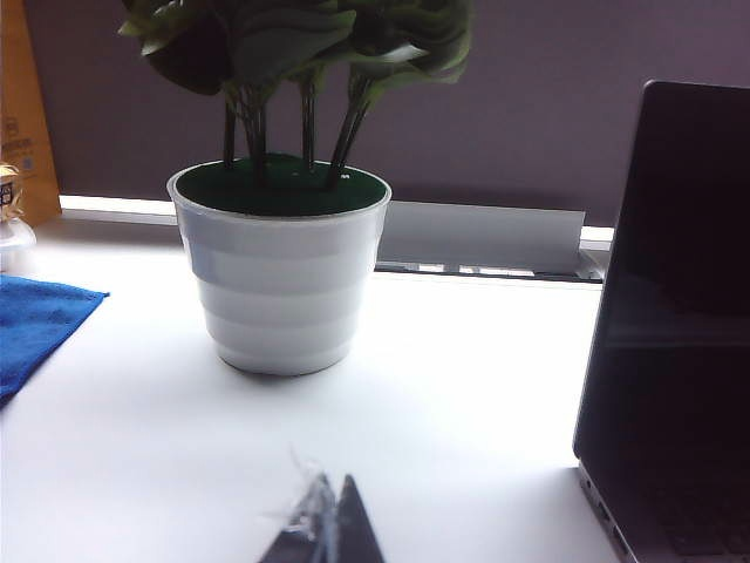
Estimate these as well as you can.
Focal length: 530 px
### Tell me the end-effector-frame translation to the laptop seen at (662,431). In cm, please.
17.0 centimeters right; 14.8 centimeters down; 16.8 centimeters forward

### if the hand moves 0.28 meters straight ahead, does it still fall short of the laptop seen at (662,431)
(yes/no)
no

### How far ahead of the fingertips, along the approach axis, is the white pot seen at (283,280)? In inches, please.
roughly 9.6 inches

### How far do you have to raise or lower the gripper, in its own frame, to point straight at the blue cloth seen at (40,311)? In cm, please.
15.8 centimeters down

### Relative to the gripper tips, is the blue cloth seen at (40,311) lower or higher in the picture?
higher

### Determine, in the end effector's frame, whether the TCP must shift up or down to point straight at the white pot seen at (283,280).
down

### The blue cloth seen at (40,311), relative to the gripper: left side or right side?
left

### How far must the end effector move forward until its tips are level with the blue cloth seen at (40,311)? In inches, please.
roughly 12.3 inches

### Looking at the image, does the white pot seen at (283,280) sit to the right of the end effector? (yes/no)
no

